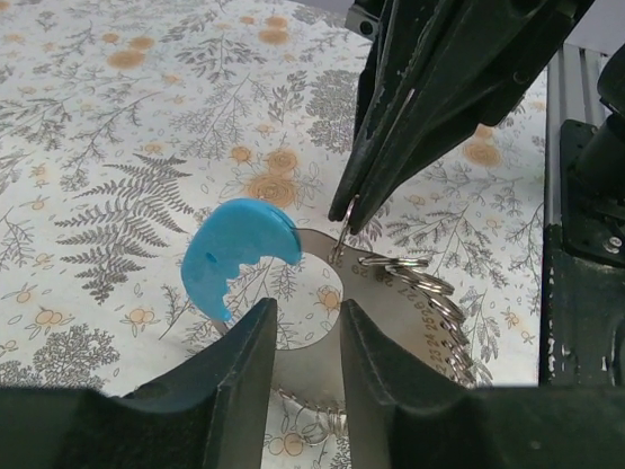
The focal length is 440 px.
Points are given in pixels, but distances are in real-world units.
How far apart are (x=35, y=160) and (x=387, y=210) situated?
0.310 m

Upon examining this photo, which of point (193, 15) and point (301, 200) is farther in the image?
point (193, 15)

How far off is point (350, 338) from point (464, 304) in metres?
0.239

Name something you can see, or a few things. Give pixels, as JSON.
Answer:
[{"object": "keyring", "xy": [241, 251]}]

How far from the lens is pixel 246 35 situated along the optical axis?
1.839ft

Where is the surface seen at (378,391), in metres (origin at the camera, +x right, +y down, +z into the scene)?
(0.011, 0.026, 0.072)

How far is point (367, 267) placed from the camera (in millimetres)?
153

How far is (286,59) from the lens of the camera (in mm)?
531

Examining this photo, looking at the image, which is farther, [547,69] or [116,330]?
[547,69]

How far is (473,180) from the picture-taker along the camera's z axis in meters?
0.415

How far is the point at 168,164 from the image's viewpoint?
39.5 centimetres

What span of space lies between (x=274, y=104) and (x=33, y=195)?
0.242 meters

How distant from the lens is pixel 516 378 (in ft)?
0.943

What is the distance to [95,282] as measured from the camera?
309 mm

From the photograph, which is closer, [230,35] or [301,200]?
[301,200]

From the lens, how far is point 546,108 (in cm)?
51.3

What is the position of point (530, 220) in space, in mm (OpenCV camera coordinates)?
(195, -12, 387)

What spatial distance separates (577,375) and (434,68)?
0.263 m
